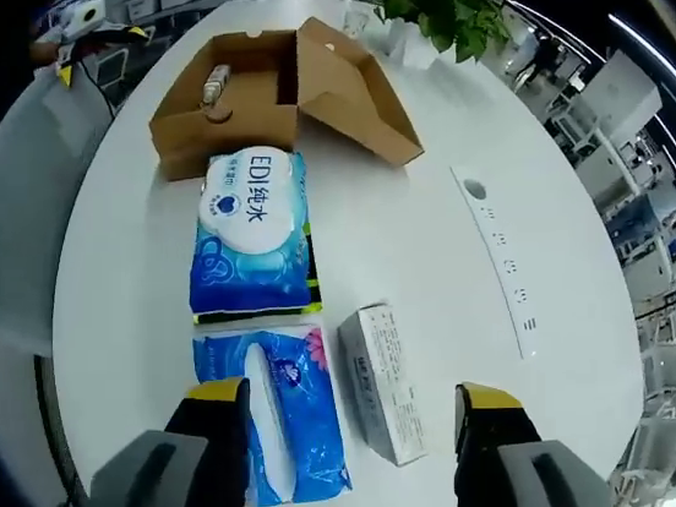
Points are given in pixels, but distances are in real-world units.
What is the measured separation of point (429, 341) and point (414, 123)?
1.149 ft

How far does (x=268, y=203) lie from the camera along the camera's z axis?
0.186 meters

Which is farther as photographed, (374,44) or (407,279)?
(374,44)

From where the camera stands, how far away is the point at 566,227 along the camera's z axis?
0.380 meters

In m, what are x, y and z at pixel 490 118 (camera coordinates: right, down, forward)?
(0.366, -0.339, 0.490)

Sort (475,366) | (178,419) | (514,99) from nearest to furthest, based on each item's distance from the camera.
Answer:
(178,419) → (475,366) → (514,99)

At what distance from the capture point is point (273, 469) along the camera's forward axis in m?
0.113

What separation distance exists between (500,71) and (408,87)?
17.594 feet

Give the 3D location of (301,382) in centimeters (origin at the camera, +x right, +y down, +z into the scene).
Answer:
(-2.4, 8.3, 15.0)

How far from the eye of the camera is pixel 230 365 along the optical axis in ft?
0.470

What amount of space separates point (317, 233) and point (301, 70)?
0.655ft

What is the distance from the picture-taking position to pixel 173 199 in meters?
0.248

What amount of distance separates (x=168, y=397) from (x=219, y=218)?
0.164 m

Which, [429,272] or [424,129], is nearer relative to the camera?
[429,272]

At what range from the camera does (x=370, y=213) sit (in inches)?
11.19

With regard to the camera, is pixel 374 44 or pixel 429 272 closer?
pixel 429 272

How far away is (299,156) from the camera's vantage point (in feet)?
0.792

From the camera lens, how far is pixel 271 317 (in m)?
0.215

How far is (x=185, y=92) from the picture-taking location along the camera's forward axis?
0.251 m

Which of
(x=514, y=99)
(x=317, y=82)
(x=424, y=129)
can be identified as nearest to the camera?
(x=317, y=82)

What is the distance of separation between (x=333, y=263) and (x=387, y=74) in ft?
1.563

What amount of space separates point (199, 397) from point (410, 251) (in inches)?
9.54

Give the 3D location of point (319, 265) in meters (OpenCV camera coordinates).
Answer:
(-0.018, 0.011, 0.247)
